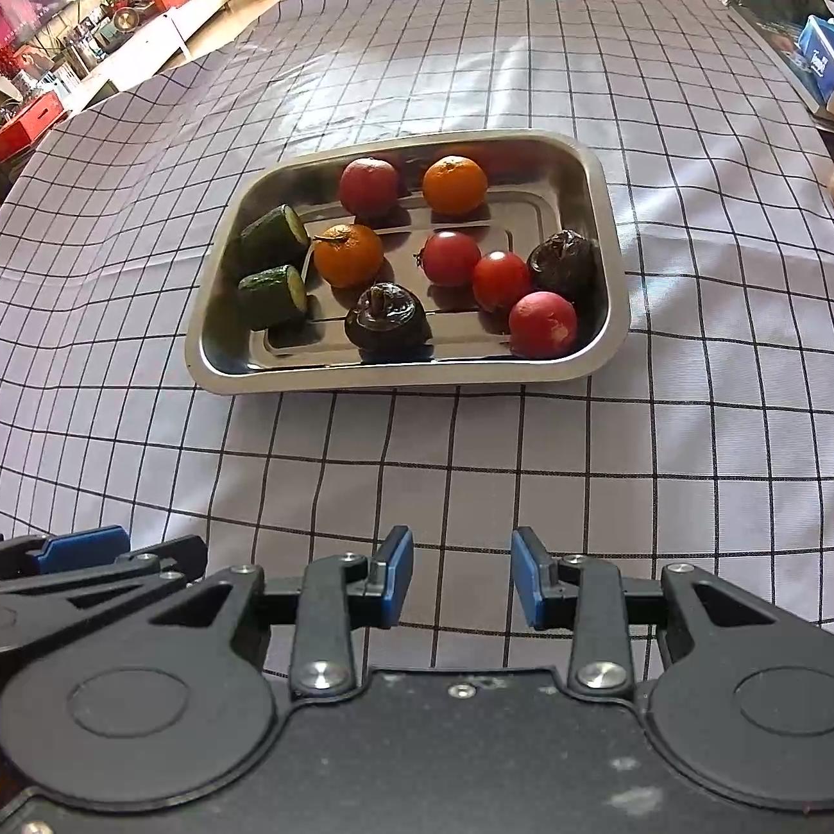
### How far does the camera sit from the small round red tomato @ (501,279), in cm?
25.1

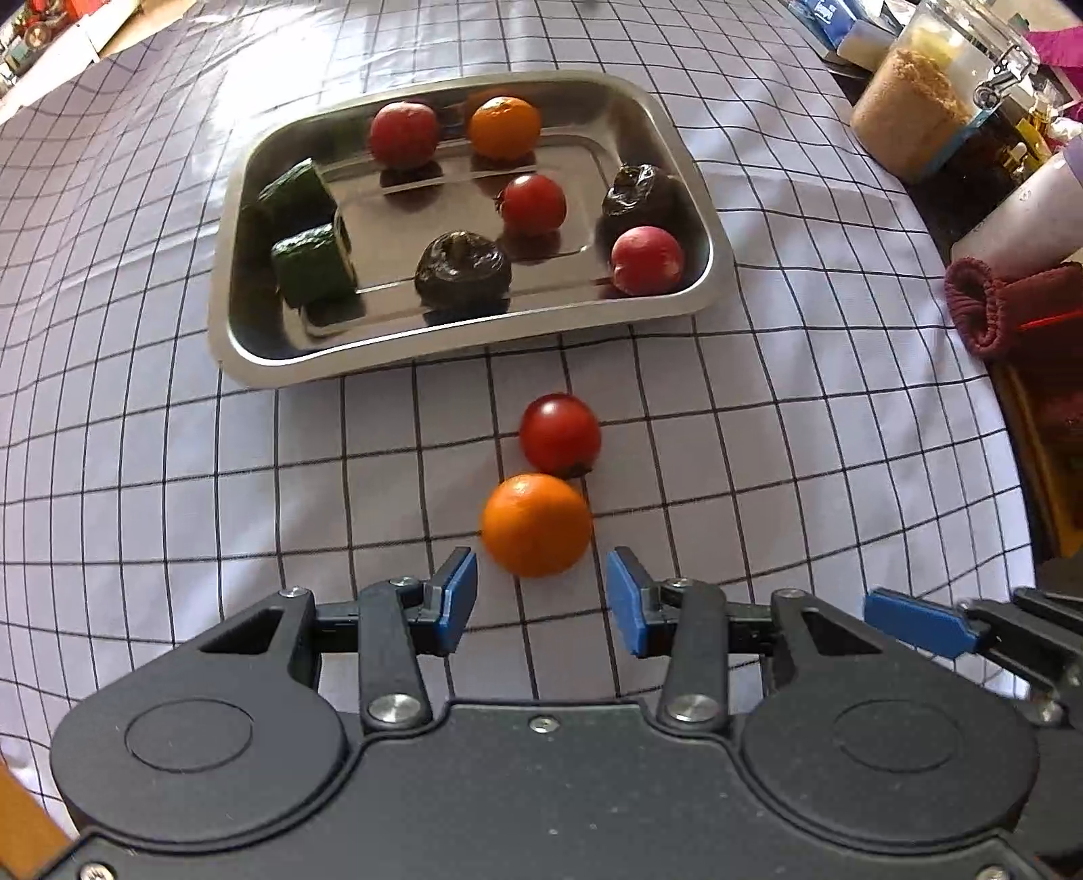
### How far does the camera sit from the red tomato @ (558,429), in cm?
20.3

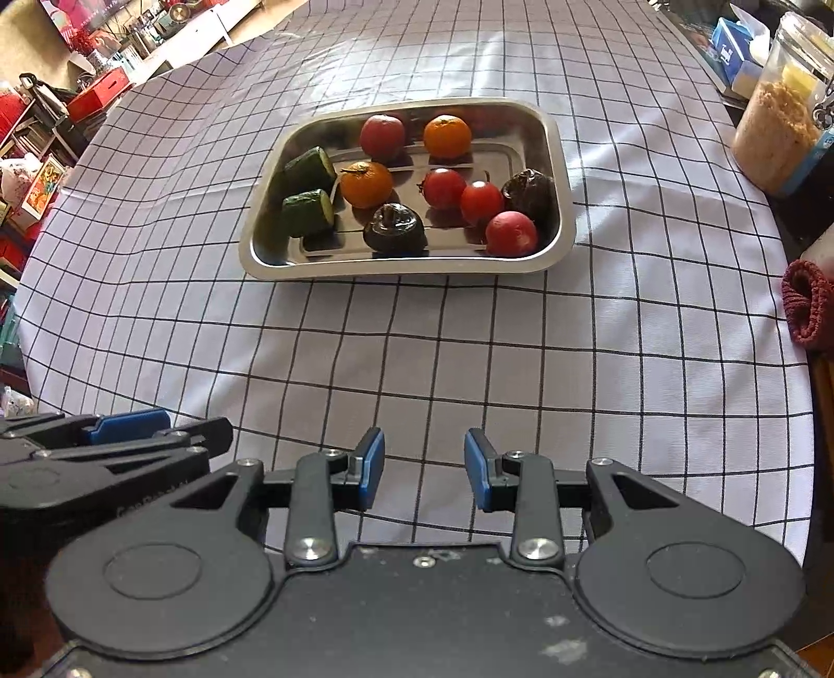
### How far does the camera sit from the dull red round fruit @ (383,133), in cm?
30.2

